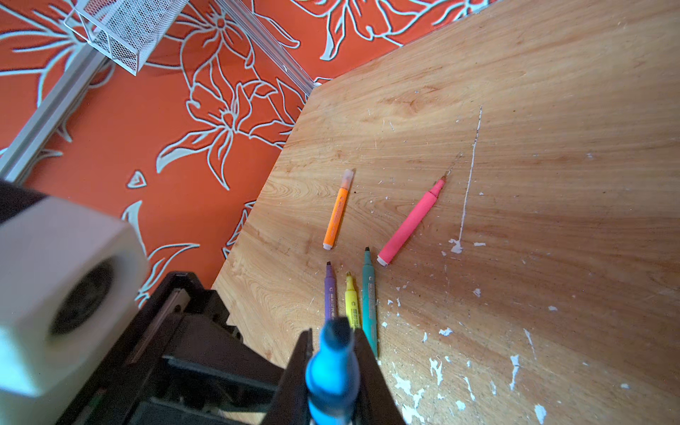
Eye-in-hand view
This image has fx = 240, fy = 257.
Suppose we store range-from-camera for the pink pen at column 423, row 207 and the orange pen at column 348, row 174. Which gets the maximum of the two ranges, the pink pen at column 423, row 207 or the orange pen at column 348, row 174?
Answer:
the orange pen
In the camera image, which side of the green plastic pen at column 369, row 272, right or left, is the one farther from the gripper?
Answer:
right
